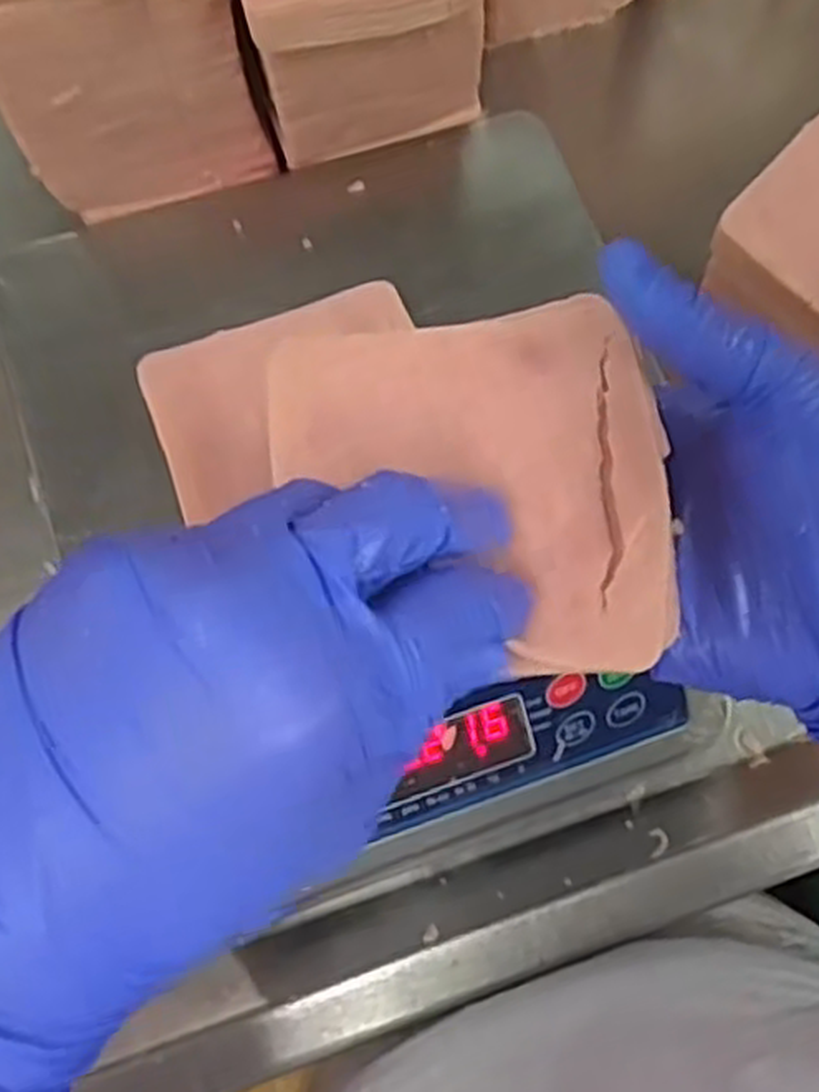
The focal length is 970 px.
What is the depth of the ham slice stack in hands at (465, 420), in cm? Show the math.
Edge pixels: (271, 477), (666, 477)
Actual size ~ 9.2 cm
Apparent size = 666 - 271 = 395 px
Distance = focal length * actual size / apparent size = 970 * 9.2 / 395 = 22.6 cm
